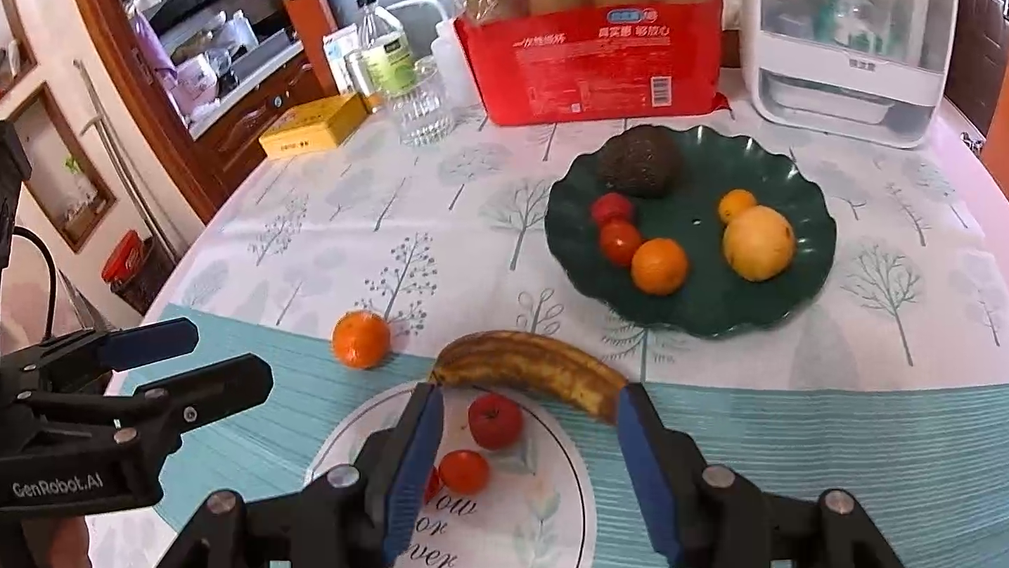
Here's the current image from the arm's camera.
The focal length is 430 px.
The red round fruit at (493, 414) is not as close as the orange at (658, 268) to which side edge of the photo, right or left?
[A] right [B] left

A

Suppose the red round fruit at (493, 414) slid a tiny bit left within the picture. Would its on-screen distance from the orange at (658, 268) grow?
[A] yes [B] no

A

